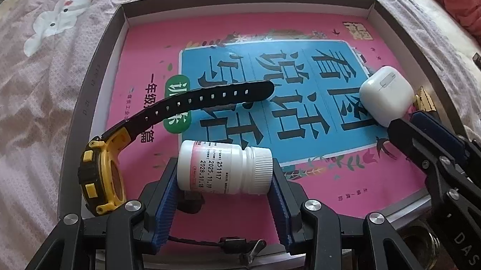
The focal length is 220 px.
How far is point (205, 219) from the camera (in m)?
0.114
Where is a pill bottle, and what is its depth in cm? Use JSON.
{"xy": [208, 167], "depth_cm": 9.8}
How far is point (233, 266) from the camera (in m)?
0.093
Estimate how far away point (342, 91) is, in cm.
16.0
